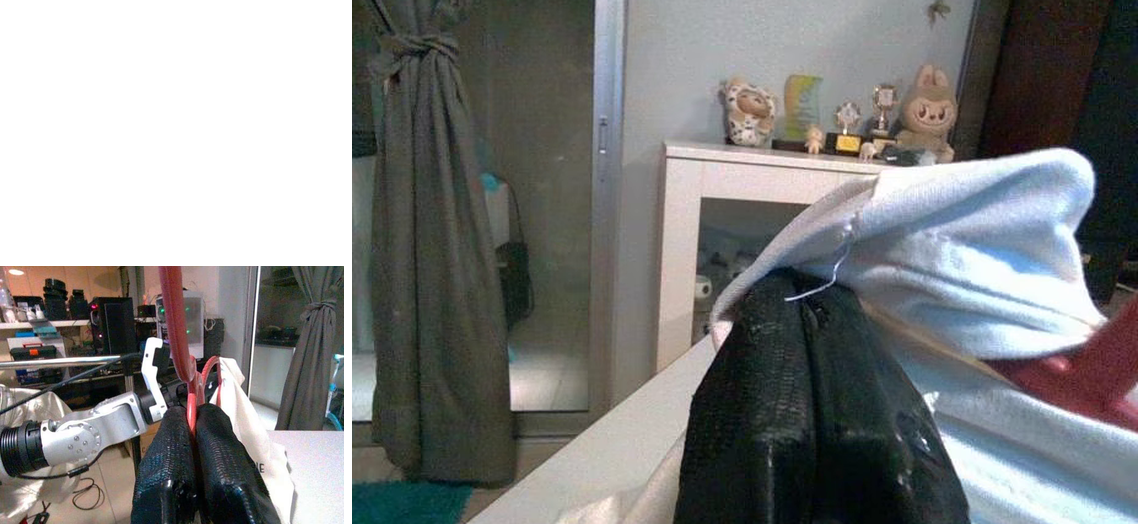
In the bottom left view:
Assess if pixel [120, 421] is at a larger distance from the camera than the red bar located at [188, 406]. Yes.
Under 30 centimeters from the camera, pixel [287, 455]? No.
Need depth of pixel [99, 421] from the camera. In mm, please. Somewhere near 260 millimeters.
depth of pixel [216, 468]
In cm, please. 5.8 centimeters.
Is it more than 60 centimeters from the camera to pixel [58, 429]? No.
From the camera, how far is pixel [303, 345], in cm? Roughly 114.7 centimeters.
